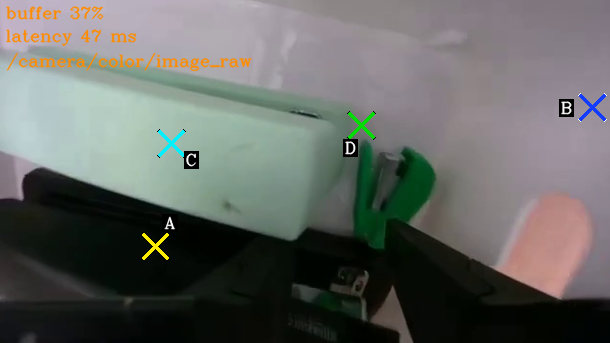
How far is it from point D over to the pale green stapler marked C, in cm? 7.2 cm
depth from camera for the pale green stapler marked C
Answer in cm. 7.6 cm
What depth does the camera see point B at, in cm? 11.7 cm
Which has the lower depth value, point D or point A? point A
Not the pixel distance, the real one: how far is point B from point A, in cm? 16.6 cm
